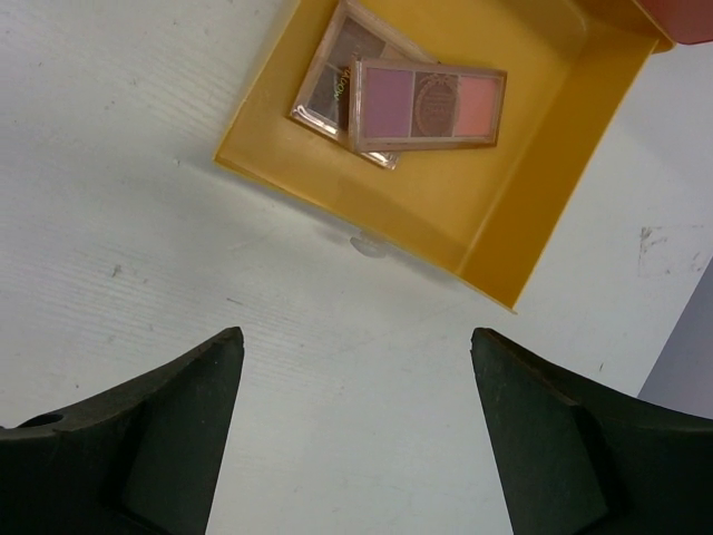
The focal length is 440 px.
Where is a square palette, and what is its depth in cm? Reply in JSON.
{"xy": [409, 106], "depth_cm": 23.8}
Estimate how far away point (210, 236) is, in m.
0.240
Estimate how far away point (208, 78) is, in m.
0.220
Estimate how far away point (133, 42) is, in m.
0.205
